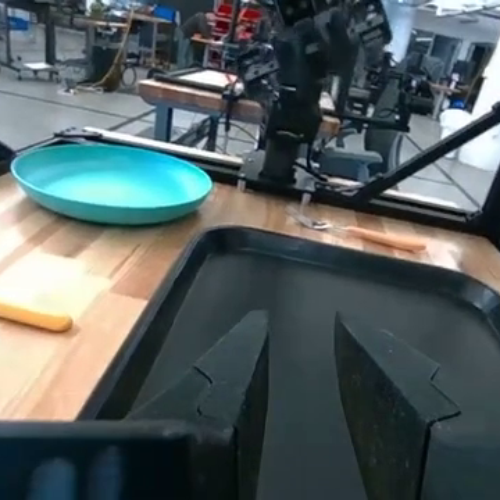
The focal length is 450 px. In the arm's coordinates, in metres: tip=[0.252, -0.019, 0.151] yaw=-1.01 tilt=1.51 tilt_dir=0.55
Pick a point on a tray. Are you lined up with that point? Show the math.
Tray: pixel (302, 364)
Where the gripper would land, going straight down: below the picture
Offset right in the picture ≈ 0.050 m
Offset up in the picture ≈ 0.209 m
Picture right, in the arm's axes = (cos(yaw), sin(yaw)) = (cos(-1.01), sin(-1.01)) = (0.532, -0.847)
Picture up, in the arm's axes = (-sin(yaw), cos(yaw)) = (0.847, 0.532)
Move = offset right × picture right + offset up × picture up = 0.050 × (0.532, -0.847) + 0.209 × (0.847, 0.532) = (0.204, 0.069) m
Goal = tip + move = (0.252, -0.019) + (0.204, 0.069) = (0.456, 0.050) m
Length of the move = √(0.204² + 0.069²) = 0.215 m
Lined up (within 0.02 m)? 0.215 ≥ 0.02, so no
